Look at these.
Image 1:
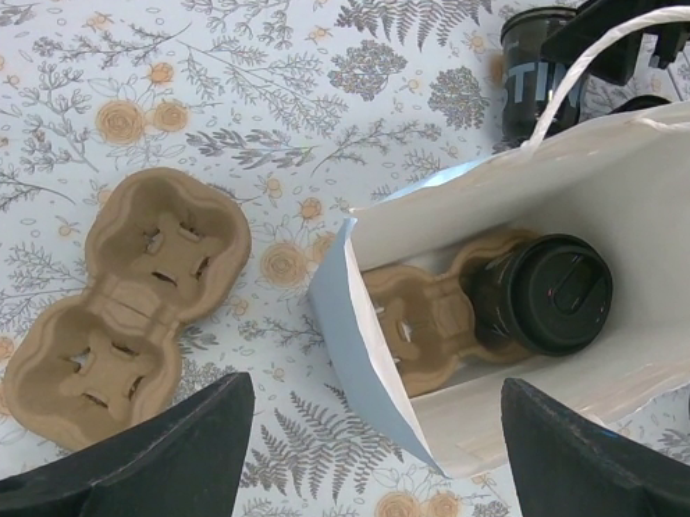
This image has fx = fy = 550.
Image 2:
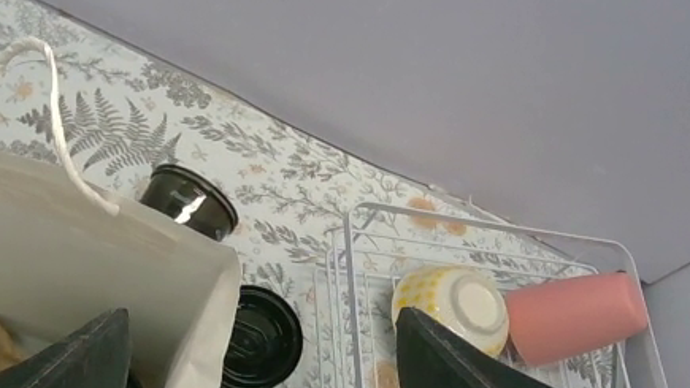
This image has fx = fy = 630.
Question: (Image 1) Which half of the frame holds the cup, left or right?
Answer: Right.

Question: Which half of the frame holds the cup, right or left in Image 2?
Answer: Right.

